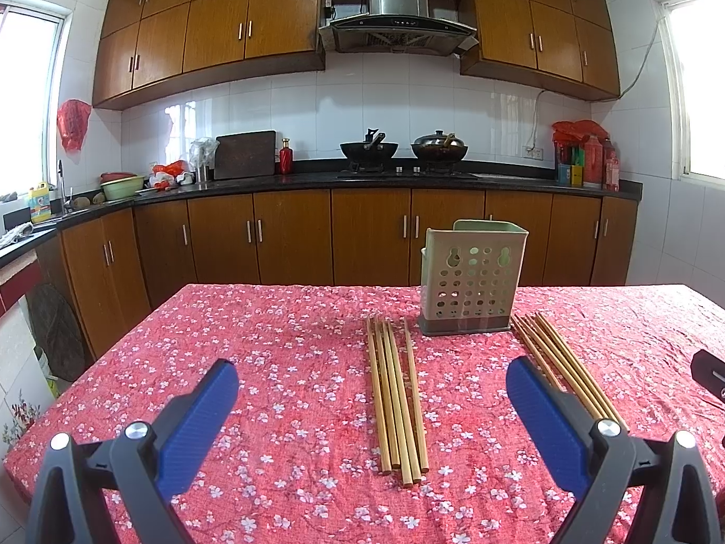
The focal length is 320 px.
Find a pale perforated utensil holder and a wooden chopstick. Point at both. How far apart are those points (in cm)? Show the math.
Pale perforated utensil holder: pixel (473, 262), depth ≈ 39.2 cm
Wooden chopstick: pixel (411, 359), depth ≈ 36.3 cm
Difference across the image ≈ 13.9 cm
Depth difference = 39.2 − 36.3 = 2.9 cm
Distance = √(difference across the image² + depth difference²) = √(13.9² + 2.9²) = 14.2 cm
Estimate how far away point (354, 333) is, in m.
0.430
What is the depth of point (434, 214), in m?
1.542
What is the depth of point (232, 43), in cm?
134.9
